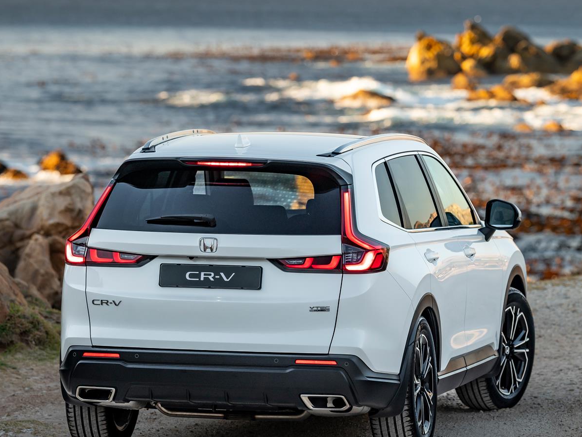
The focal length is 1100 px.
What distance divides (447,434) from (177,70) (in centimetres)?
7027

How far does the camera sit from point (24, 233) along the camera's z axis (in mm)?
14765

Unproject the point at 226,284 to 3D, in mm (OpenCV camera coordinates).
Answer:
(-341, 348, 5785)

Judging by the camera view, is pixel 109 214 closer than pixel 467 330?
Yes

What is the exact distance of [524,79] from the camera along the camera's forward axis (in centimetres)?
6392

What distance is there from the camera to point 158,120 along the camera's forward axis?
50245 mm

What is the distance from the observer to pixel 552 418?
8.10 metres

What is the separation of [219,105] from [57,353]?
4518 centimetres

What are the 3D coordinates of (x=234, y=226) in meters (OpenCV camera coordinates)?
(-0.30, 0.04, 5.83)

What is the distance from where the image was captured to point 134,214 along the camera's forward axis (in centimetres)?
599

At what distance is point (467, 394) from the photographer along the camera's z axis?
8.39m

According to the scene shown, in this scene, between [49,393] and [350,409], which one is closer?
[350,409]

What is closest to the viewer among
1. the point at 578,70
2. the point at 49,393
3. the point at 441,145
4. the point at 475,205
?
the point at 49,393

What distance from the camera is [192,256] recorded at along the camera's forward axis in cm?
580

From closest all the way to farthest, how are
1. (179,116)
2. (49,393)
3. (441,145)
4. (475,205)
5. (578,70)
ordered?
1. (49,393)
2. (475,205)
3. (441,145)
4. (179,116)
5. (578,70)

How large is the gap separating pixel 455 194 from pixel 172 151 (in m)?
2.36

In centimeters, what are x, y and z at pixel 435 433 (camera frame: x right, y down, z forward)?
(100, 149, 757)

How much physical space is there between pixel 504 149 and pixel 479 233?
1272 inches

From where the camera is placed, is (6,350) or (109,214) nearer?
(109,214)

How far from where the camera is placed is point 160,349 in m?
5.90

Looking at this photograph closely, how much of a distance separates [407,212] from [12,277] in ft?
25.0

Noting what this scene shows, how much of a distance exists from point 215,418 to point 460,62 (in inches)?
2793

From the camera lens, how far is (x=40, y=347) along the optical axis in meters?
11.1
